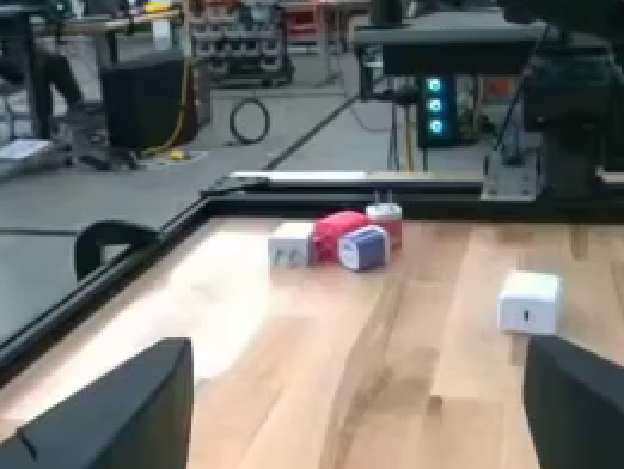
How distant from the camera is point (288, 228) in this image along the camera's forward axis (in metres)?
0.704

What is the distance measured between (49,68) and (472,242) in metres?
4.165

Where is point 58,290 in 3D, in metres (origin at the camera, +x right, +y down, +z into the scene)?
(-0.961, 0.213, 2.913)

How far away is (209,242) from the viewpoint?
2.451 feet

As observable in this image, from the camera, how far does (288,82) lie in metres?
5.073

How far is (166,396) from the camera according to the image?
3.46 inches

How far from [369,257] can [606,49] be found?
0.948ft

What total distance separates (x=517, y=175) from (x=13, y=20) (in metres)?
3.634

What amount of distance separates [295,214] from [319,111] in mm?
4251

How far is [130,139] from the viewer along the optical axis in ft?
15.034

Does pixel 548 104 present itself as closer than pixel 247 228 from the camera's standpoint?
Yes

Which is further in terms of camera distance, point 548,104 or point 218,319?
point 548,104

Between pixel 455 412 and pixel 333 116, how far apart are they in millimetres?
4517

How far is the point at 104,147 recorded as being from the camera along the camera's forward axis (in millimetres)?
4610

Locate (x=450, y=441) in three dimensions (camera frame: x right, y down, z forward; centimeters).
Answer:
(7.4, 11.1, 41.7)

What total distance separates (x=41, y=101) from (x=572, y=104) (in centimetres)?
418.1

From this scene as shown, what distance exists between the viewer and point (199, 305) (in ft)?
1.993

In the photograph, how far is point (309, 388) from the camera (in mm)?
478

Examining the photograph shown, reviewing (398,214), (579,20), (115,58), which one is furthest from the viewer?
(115,58)

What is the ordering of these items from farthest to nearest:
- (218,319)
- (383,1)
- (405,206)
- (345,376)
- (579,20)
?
1. (383,1)
2. (405,206)
3. (218,319)
4. (579,20)
5. (345,376)

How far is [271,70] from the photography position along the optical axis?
497.1cm

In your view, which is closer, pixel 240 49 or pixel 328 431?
pixel 328 431

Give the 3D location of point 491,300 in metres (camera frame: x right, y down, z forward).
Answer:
(0.134, 0.049, 0.582)
